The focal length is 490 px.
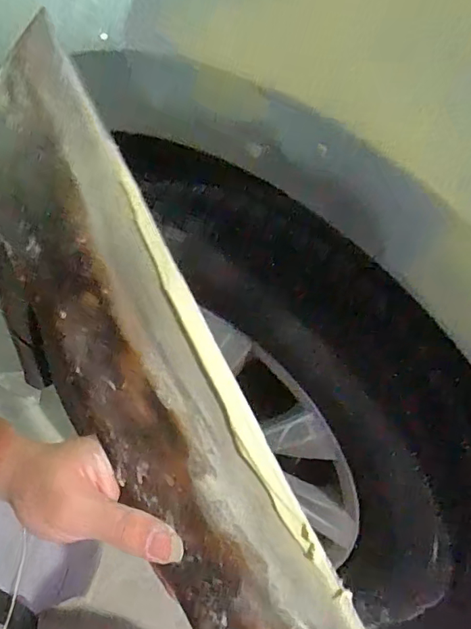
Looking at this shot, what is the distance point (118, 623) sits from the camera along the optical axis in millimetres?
684

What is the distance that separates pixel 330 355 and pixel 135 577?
53.9 centimetres

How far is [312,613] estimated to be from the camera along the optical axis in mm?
211

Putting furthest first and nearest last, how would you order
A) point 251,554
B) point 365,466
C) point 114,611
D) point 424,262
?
point 114,611, point 365,466, point 424,262, point 251,554

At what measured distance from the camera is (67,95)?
9.42 inches

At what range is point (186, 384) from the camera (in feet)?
0.741

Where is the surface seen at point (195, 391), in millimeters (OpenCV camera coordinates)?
(-19, 37, 225)

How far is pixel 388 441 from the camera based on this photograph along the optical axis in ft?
1.467

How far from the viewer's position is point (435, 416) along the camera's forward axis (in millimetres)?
425

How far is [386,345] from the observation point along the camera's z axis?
409 mm

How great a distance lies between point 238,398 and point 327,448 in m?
0.282

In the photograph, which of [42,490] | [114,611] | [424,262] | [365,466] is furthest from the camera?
[114,611]

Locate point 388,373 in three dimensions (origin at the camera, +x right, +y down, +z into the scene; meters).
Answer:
(0.120, 0.052, 0.421)

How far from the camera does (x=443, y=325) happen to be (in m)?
0.332

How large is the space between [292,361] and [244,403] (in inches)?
9.39

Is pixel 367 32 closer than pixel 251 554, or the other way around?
pixel 251 554

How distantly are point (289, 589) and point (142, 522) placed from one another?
77mm

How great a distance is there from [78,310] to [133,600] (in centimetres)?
64.7

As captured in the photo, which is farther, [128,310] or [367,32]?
[367,32]

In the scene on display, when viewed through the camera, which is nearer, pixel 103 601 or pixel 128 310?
pixel 128 310

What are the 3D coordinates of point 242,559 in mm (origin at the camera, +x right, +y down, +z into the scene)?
(3, 118, 224)

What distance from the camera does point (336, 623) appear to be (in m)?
0.207

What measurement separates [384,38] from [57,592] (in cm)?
66.5
